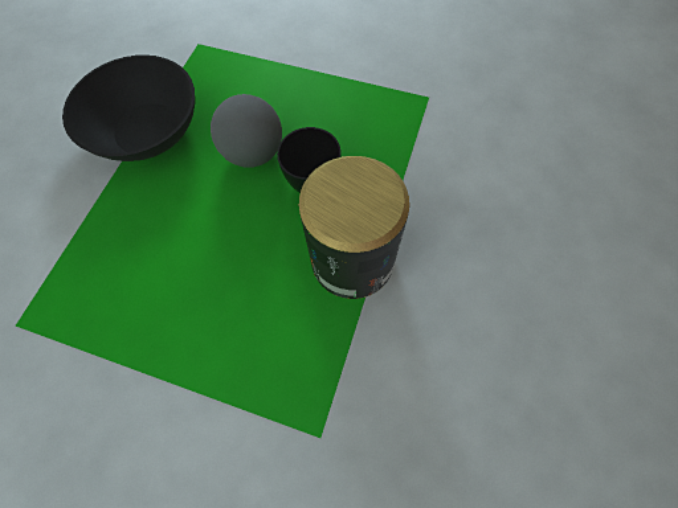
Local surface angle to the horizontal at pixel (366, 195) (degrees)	0
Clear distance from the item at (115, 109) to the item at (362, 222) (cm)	16
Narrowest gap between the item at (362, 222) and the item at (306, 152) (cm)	3
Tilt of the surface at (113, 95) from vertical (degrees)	40
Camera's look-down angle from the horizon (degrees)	67
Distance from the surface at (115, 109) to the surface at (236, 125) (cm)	17
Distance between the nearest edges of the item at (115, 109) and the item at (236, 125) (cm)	2
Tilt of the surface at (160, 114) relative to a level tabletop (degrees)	1
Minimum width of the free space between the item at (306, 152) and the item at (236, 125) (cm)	1
